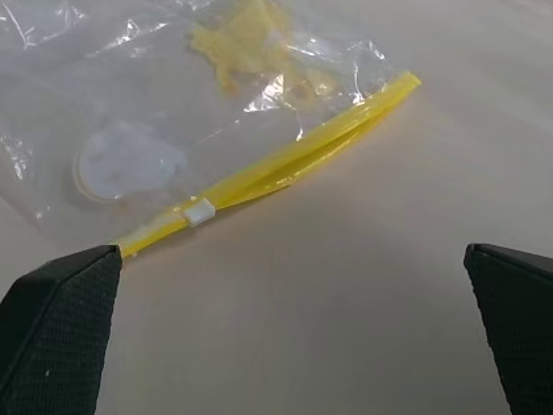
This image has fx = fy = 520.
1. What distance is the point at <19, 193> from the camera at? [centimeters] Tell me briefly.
The camera sees the point at <19, 193> at a depth of 19.7 cm.
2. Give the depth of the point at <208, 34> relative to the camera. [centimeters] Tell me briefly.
The range from the camera to the point at <208, 34> is 28.8 cm.
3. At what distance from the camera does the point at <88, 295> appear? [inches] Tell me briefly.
The range from the camera to the point at <88, 295> is 3.2 in.
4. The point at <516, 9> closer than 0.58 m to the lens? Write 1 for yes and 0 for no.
1
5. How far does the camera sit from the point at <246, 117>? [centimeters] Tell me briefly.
The camera sees the point at <246, 117> at a depth of 25.0 cm.
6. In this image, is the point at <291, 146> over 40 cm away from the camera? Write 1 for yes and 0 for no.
0
